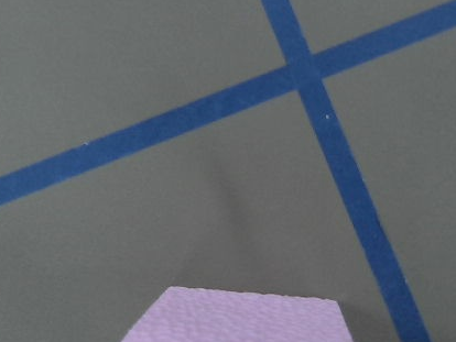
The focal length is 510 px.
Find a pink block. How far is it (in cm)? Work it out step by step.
Pixel: (232, 339)
Opposite edges: (126, 334), (350, 334)
Span in pixels = 350 - 126 = 224 px
Real span ≈ 6.1 cm
Depth = focal length · real span / span in pixels = 510 · 6.1 / 224 = 13.9 cm
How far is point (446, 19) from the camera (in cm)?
19.4
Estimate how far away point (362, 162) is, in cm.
19.0
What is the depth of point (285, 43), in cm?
19.4
